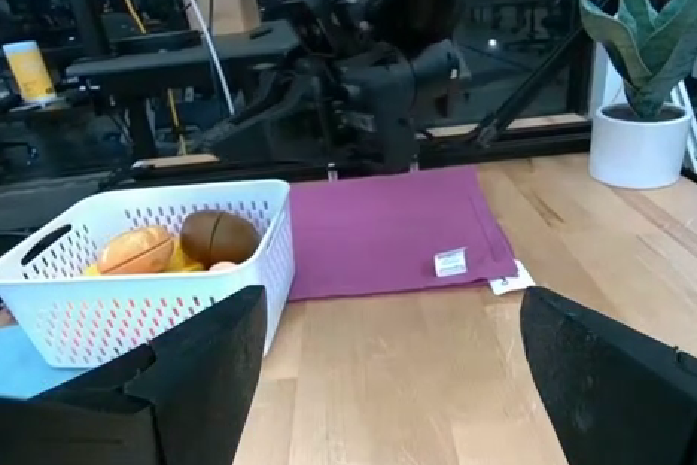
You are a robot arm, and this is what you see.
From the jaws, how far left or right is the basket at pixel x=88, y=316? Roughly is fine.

Left 18 centimeters.

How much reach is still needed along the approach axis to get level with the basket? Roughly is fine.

18 centimeters.

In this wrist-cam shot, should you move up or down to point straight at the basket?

Down.

